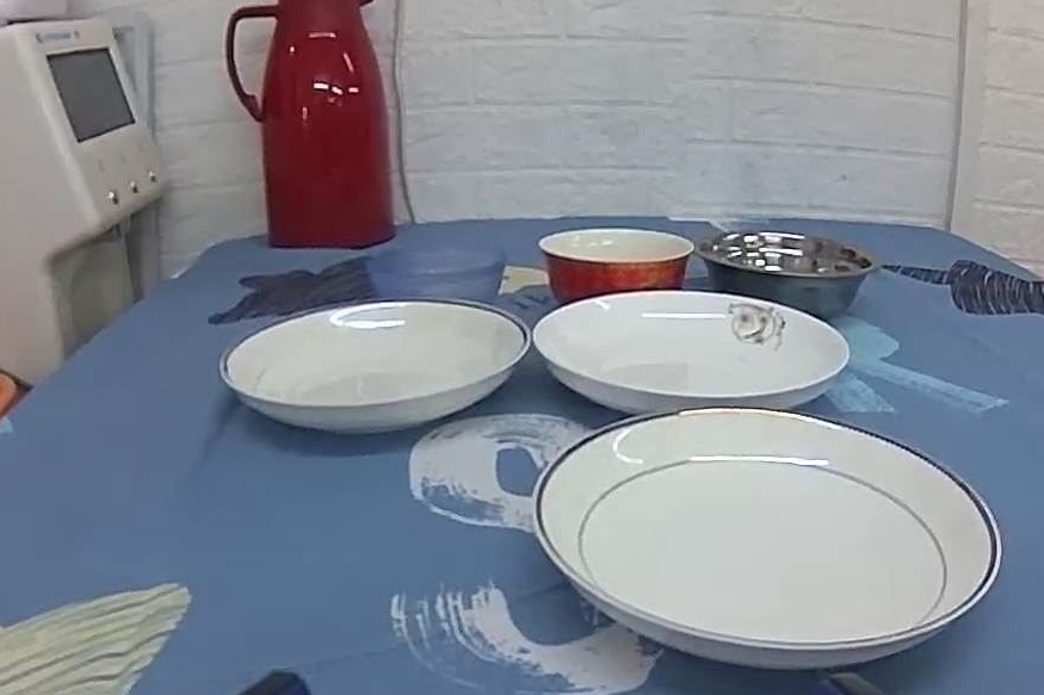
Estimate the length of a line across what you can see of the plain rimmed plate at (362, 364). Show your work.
Physical size ≈ 17.0 cm
Edge pixels: (223, 378), (522, 356)
Size in the image = sqrt((522 - 223)^2 + (378 - 356)^2) = 300 px
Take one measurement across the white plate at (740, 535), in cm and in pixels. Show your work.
Physical size ≈ 17.3 cm
Edge pixels: (535, 502), (993, 575)
Size in the image = sqrt((993 - 535)^2 + (575 - 502)^2) = 464 px
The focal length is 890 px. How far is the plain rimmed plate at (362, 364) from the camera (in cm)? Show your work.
Depth = focal length * physical size / size in the image = 890 * 17.0 / 300 = 50.4 cm
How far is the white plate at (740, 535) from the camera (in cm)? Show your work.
Depth = focal length * physical size / size in the image = 890 * 17.3 / 464 = 33.2 cm
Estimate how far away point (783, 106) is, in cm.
96.5
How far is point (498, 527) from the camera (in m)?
0.38
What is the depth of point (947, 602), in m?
0.30
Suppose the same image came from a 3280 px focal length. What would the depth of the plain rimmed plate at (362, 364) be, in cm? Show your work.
Depth = focal length * physical size / size in the image = 3280 * 17.0 / 300 = 185.9 cm
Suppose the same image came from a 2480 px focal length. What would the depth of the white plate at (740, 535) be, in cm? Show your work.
Depth = focal length * physical size / size in the image = 2480 * 17.3 / 464 = 92.5 cm
